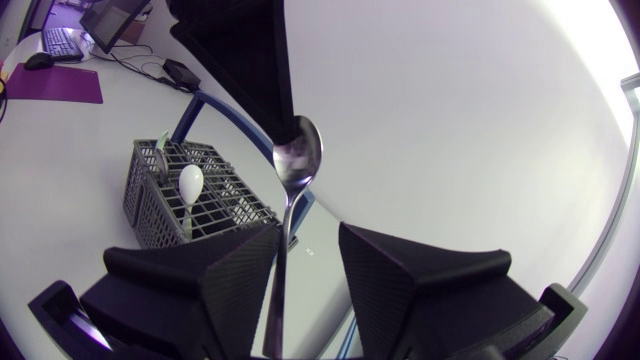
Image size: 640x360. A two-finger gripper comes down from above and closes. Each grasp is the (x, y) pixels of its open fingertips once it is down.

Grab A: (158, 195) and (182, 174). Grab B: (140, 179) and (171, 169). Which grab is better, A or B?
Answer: B

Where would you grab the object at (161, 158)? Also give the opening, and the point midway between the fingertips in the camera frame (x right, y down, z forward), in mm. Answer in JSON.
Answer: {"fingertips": [[139, 178], [175, 171]], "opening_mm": 52, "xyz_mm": [-161, 7, 202]}

